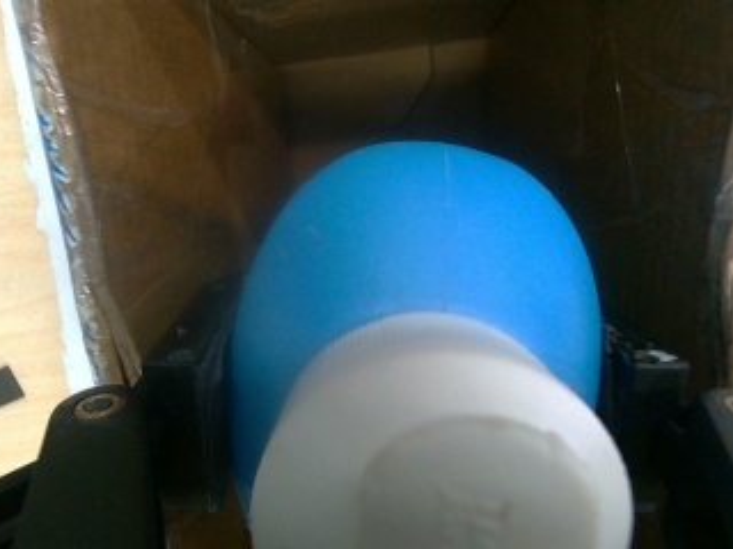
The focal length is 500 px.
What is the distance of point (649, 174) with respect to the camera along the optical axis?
0.094 meters

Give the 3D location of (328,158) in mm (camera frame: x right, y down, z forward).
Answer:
(-18, -53, 228)

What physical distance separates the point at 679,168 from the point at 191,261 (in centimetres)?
8.6

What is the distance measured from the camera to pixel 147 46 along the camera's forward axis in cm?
9.8

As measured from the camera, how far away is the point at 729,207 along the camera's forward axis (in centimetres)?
7.3

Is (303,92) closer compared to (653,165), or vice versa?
(653,165)

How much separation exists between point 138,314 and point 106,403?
13mm

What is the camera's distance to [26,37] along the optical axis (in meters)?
0.069

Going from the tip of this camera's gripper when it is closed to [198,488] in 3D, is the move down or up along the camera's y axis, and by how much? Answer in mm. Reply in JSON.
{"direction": "down", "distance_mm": 25}

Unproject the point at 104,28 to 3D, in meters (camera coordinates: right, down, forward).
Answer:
(-0.046, -0.043, 0.083)

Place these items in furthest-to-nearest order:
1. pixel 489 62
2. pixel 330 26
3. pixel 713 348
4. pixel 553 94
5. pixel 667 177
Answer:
pixel 489 62 > pixel 330 26 > pixel 553 94 > pixel 667 177 > pixel 713 348

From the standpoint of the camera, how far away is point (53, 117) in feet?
0.234

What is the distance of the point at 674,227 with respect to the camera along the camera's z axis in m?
0.087

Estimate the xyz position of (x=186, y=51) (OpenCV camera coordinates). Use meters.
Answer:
(-0.043, -0.053, 0.116)

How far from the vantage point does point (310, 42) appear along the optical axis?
7.35 inches

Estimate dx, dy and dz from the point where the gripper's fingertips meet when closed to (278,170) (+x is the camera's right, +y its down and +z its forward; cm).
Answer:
(-3.9, -4.9, 8.2)

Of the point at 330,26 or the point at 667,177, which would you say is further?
the point at 330,26

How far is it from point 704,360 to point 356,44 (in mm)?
175

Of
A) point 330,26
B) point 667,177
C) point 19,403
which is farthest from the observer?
point 19,403

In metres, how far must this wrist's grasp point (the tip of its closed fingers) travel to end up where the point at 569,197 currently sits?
0.060

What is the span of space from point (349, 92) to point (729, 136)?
17.3 centimetres

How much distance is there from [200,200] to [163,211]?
20mm

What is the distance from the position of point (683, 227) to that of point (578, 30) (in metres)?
0.063

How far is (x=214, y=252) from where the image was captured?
116 millimetres

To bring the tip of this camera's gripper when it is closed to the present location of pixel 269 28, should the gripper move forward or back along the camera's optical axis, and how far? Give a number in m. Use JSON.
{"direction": "forward", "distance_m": 0.048}

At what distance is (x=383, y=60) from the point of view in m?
0.219

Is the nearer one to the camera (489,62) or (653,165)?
(653,165)
